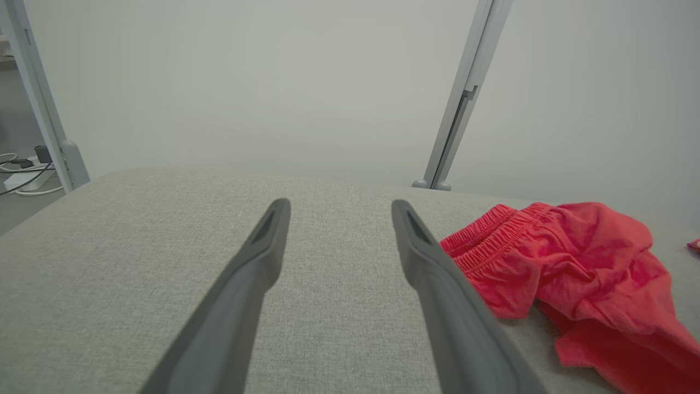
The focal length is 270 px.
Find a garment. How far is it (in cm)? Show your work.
Position in the image: (565, 256)
Edge pixels: (560, 330), (639, 222)
Size in the image = √((639 − 560)² + (330 − 222)²) = 134 px
Actual size ≈ 10.2 cm
Depth = focal length × actual size ÷ size in the image = 270 × 10.2 ÷ 134 = 20.6 cm
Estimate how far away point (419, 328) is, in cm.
21.5
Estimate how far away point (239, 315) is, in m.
0.063
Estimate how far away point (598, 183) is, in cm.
75.3
